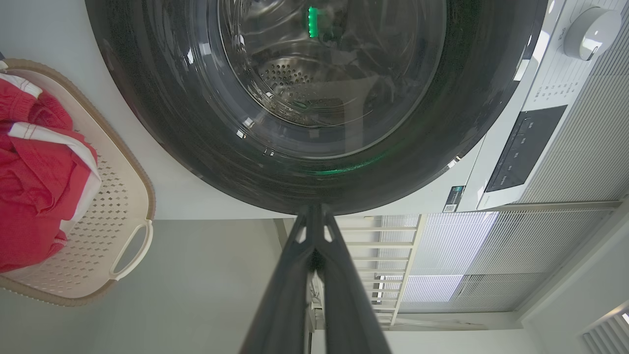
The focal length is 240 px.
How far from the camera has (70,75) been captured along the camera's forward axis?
322 mm

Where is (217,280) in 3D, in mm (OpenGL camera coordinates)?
(-363, -408, -894)

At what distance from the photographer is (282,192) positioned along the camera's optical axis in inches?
15.31

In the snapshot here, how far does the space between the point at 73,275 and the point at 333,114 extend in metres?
0.462

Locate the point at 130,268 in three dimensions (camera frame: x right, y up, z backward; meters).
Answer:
(-0.285, -0.150, -0.362)

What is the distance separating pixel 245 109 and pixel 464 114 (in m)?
0.301

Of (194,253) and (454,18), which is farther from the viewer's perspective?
(194,253)

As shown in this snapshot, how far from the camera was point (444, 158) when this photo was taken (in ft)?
1.061

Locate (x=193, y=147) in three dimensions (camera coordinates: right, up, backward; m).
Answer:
(-0.171, 0.035, -0.339)

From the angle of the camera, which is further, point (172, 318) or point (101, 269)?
point (172, 318)

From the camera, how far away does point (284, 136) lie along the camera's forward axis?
15.13 inches

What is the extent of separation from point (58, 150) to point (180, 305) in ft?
1.895

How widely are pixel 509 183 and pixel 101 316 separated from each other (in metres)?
0.814

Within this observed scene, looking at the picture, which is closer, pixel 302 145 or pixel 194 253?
pixel 302 145

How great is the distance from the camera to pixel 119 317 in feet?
1.611

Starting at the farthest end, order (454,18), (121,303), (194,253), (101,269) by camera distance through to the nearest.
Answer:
(194,253)
(121,303)
(101,269)
(454,18)

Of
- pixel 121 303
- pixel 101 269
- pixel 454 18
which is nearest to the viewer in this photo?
pixel 454 18

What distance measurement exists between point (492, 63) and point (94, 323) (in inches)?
30.19

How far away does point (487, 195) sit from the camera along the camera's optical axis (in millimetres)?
432

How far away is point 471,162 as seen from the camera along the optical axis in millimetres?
384

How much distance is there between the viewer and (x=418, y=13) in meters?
0.274

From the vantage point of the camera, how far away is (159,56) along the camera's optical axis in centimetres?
28.1

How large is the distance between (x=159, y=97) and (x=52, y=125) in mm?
158
